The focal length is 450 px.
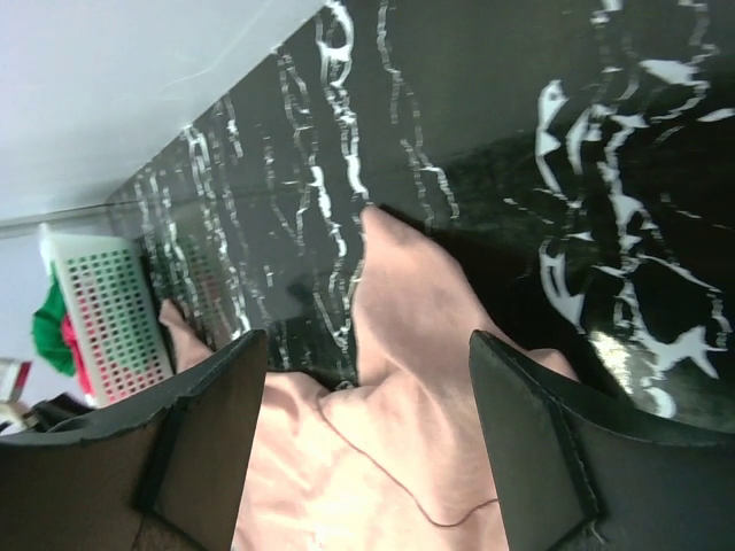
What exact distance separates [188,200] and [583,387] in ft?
1.345

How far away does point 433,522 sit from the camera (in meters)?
0.204

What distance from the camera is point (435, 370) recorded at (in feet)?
0.576

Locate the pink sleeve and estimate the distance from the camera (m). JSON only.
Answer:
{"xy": [414, 323], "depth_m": 0.189}

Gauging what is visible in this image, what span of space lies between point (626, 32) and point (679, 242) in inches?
2.30

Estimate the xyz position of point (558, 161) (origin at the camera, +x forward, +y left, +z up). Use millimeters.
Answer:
(143, -59, 38)

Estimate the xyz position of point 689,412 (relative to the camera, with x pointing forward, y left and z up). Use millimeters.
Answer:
(130, -93, -39)

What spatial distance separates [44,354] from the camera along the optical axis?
0.641m

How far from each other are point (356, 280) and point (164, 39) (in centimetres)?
14.8

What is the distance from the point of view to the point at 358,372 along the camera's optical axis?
0.255 metres

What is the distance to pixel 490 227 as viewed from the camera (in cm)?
16.9

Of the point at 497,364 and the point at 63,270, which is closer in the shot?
the point at 497,364

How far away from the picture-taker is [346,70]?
21.0 cm

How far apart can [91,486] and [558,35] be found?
15.5cm

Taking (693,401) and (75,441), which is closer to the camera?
(75,441)

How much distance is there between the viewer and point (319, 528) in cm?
36.9

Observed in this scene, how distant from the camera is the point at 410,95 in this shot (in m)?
0.184

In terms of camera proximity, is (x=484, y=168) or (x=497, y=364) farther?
(x=484, y=168)
